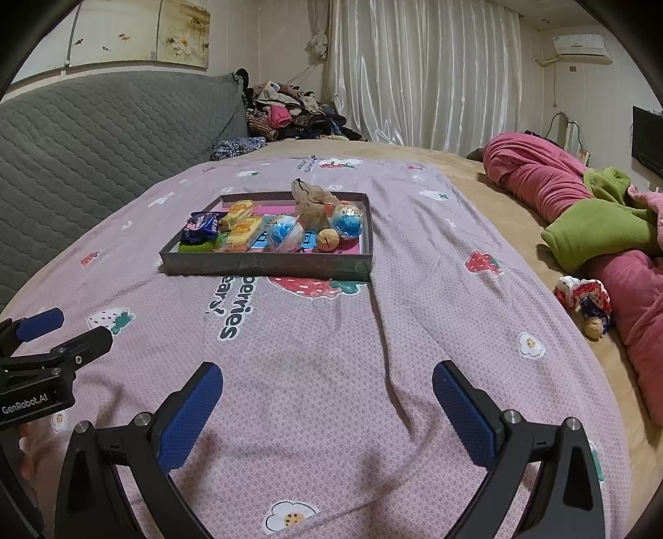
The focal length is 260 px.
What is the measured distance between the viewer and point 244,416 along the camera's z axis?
0.519ft

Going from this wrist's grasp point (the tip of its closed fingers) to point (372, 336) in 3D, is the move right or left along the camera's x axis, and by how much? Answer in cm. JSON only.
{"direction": "right", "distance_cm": 3.7}

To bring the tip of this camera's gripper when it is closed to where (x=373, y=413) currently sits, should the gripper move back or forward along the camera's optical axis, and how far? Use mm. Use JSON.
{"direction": "forward", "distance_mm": 36}

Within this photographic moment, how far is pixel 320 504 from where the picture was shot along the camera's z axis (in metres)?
0.112

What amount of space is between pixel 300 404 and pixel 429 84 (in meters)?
2.875

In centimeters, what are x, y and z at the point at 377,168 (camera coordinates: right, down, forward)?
(15.1, -38.4, 73.2)

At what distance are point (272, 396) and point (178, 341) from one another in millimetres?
120

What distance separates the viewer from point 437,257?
33.2cm

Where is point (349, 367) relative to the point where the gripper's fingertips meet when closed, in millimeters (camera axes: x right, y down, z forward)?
(15, 25, 67)

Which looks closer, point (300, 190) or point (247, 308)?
point (247, 308)

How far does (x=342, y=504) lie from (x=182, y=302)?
0.873 feet

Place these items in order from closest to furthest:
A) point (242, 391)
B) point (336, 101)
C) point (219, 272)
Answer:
1. point (242, 391)
2. point (219, 272)
3. point (336, 101)

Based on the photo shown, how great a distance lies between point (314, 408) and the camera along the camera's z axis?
16.7cm

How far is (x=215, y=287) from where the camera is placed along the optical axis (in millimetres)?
298

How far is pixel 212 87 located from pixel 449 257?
1.613 metres

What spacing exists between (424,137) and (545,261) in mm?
2420

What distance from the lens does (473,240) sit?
0.384 m

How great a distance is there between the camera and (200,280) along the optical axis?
311 mm

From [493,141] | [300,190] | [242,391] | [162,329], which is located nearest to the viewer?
[242,391]

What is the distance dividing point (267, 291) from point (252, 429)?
0.168 m

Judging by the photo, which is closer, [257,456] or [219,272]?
[257,456]

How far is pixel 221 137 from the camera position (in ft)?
3.902

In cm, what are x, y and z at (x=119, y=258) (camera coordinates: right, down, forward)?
(-37.8, -5.7, 34.1)

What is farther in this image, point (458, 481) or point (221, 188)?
point (221, 188)

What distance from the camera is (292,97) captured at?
5.197 ft

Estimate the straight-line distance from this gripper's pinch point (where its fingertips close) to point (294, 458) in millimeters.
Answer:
75

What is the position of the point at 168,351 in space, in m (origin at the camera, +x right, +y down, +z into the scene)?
(-0.156, 0.060, 0.206)
